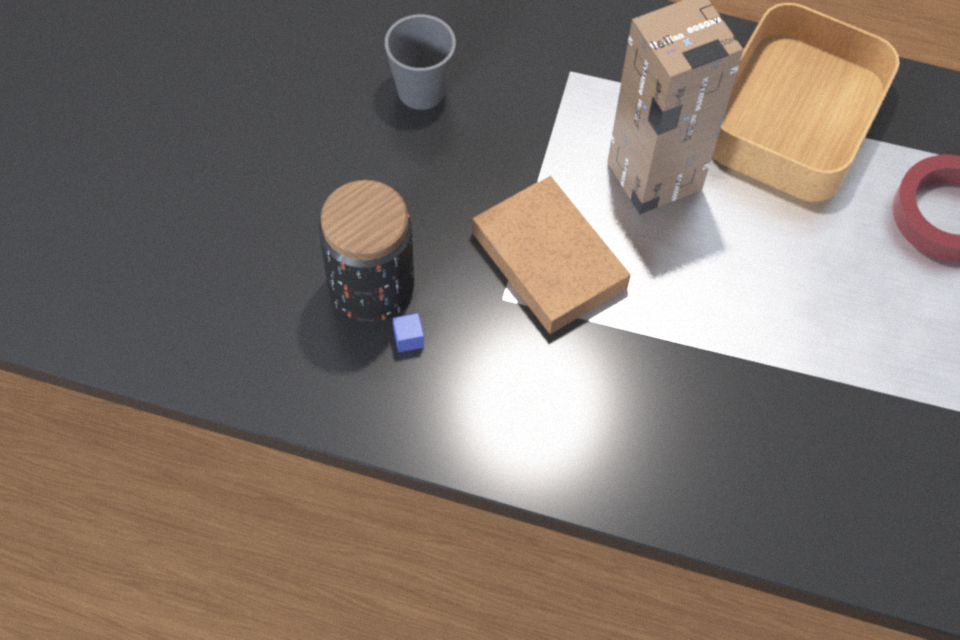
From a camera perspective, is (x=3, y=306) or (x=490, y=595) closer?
(x=3, y=306)

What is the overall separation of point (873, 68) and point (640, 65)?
34.7 centimetres

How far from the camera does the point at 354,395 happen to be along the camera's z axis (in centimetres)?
126.2

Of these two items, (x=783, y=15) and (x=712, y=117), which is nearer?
(x=712, y=117)

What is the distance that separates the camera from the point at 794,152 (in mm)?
1391

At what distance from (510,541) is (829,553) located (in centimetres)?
86.6

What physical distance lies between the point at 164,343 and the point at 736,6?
5.035ft

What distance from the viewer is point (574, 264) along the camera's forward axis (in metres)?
1.298

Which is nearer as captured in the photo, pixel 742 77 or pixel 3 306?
pixel 3 306

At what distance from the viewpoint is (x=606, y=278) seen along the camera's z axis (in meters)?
1.292

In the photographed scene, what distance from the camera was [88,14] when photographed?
1.459m

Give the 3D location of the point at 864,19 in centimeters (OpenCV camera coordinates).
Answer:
(68.4, -53.5, 248.2)

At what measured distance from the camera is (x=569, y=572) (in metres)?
2.000

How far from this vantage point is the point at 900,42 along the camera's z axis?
2.459m

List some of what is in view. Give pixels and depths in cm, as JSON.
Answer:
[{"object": "jar", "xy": [367, 250], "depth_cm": 118.6}, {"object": "box", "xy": [550, 254], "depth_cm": 130.2}]

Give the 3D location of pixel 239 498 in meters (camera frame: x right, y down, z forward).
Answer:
(-0.352, 0.261, 2.042)

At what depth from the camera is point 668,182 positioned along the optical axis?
4.349ft

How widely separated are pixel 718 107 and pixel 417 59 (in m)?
0.332
